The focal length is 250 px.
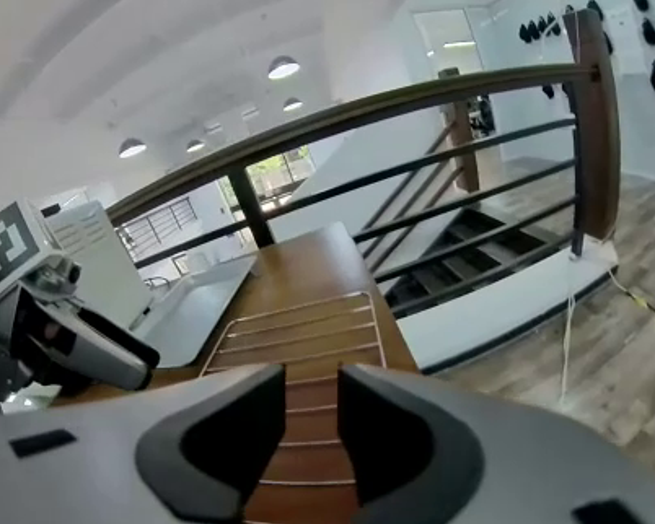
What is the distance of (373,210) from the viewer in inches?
87.40

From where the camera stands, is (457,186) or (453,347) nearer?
(453,347)

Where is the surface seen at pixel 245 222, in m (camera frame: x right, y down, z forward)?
(-0.263, -0.127, 0.749)

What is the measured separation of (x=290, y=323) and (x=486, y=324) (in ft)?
3.263

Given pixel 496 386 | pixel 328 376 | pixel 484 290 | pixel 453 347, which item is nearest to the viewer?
pixel 328 376

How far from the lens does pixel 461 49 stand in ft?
8.673

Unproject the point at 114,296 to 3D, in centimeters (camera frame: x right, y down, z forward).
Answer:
(-40.0, 7.4, 37.1)

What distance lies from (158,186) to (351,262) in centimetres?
67.1

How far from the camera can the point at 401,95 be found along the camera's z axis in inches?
23.80

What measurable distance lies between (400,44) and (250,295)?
11.541 feet

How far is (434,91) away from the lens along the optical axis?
0.606m

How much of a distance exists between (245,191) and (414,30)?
11.232ft

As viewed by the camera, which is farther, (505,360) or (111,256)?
(505,360)

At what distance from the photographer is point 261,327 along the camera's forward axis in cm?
31.9

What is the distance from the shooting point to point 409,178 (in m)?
2.136

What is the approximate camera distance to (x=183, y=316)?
0.415 m

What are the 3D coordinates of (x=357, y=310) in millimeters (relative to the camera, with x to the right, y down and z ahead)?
(36, 58, 293)

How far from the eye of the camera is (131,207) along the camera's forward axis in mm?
664

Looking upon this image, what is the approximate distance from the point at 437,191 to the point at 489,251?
0.776 metres

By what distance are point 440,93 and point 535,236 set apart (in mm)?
1409

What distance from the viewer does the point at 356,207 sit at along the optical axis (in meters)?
2.199

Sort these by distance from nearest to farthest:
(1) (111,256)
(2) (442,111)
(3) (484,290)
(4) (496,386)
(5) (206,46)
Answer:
(1) (111,256)
(4) (496,386)
(3) (484,290)
(2) (442,111)
(5) (206,46)

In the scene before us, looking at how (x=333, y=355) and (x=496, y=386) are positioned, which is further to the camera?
(x=496, y=386)
